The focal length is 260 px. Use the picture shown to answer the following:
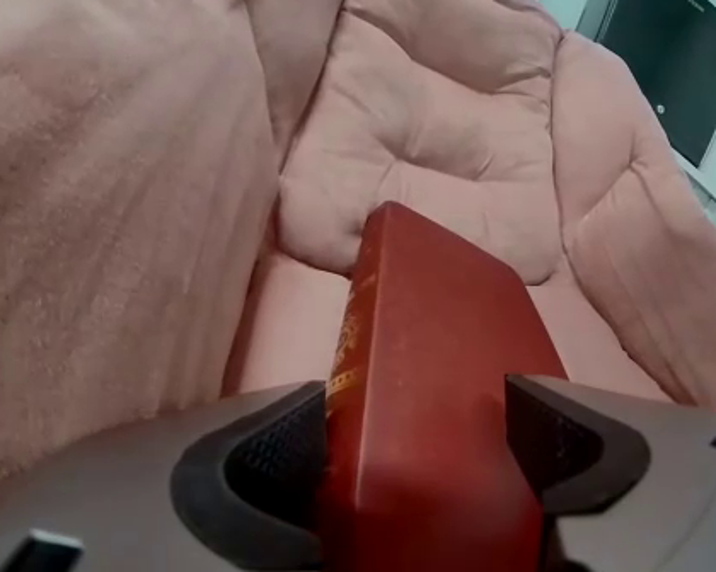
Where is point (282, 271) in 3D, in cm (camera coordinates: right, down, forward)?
(-6.3, -1.1, 21.5)

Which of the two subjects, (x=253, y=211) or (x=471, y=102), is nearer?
(x=253, y=211)

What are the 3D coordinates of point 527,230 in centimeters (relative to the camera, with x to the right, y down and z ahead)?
(20.2, -6.4, 25.9)

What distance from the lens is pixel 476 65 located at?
24.3cm

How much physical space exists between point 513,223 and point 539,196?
2.36 inches

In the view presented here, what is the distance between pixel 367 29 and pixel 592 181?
0.35m

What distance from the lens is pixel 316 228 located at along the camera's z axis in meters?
0.21

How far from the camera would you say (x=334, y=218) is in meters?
0.21

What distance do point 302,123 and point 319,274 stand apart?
0.14 m

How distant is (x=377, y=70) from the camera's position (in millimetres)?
219

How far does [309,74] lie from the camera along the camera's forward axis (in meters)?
0.19

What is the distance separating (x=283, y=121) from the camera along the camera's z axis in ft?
0.63

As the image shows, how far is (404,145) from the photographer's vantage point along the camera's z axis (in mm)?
259

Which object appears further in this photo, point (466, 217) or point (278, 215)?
point (466, 217)

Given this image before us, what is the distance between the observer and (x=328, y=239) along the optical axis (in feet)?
0.71

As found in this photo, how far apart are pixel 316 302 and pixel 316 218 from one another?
6.9cm

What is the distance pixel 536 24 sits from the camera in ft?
0.67

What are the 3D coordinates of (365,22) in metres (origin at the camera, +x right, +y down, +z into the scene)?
(-0.008, -0.300, 0.210)

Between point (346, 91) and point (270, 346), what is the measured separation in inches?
9.46

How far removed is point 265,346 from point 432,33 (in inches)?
15.11
